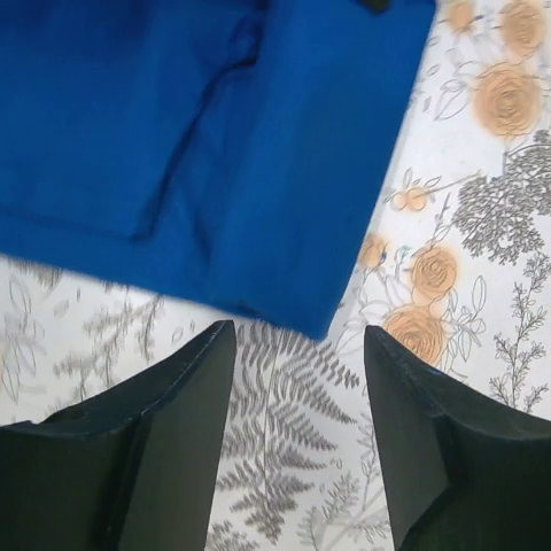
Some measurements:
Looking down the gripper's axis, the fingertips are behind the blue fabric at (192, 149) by 10.9 cm.
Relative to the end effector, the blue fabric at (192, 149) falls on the left.
